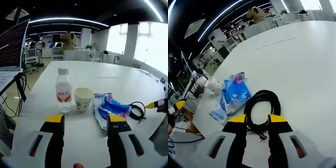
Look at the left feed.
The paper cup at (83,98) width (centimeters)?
Looks like 6 cm.
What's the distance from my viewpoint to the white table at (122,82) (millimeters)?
605 mm from the camera.
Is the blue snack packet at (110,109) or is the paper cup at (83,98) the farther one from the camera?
It would be the blue snack packet.
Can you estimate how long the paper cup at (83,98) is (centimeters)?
10 cm, roughly.
